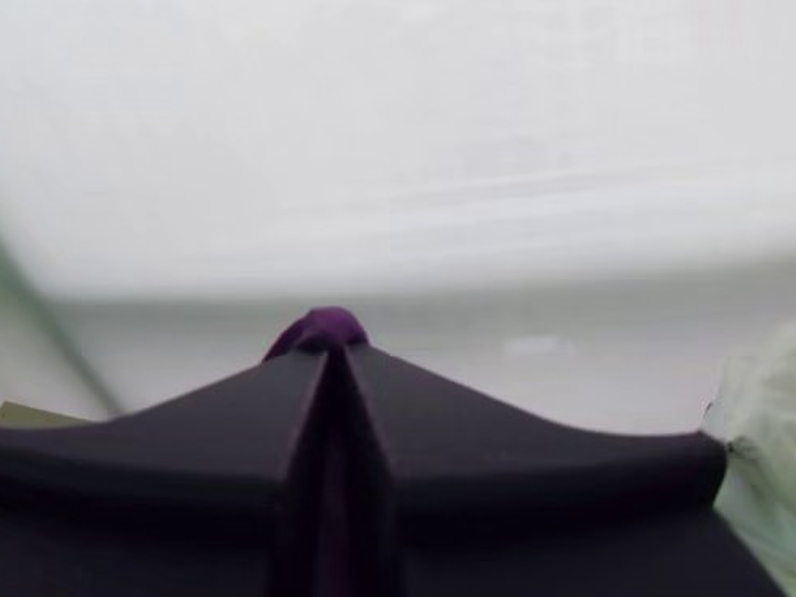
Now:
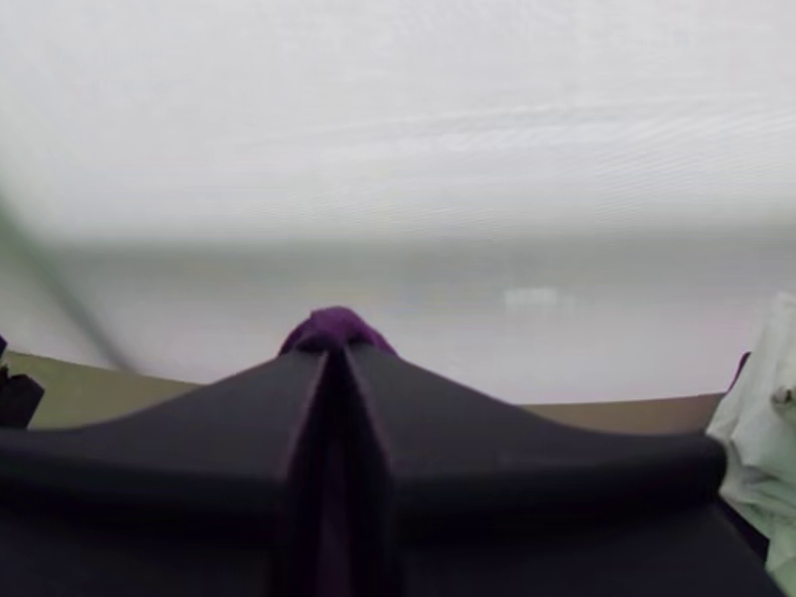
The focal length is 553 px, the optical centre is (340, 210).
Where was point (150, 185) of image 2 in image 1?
[150, 245]
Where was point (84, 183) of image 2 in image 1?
[88, 243]
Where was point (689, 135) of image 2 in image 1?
[654, 189]
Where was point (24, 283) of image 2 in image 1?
[31, 334]
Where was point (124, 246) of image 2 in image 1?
[126, 301]
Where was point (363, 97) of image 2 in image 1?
[345, 166]
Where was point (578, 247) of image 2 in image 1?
[553, 298]
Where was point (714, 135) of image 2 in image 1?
[679, 187]
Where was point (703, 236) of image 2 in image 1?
[675, 281]
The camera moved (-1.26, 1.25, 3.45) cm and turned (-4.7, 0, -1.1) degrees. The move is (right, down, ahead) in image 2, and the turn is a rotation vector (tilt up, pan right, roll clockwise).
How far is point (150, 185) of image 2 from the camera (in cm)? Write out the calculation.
Match in image 1: (150, 245)
Lens distortion: too large to triangulate
Depth ~ 52.2 cm
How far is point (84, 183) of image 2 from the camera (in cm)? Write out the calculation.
Match in image 1: (88, 243)
Lens distortion: too large to triangulate
Depth ~ 54.2 cm
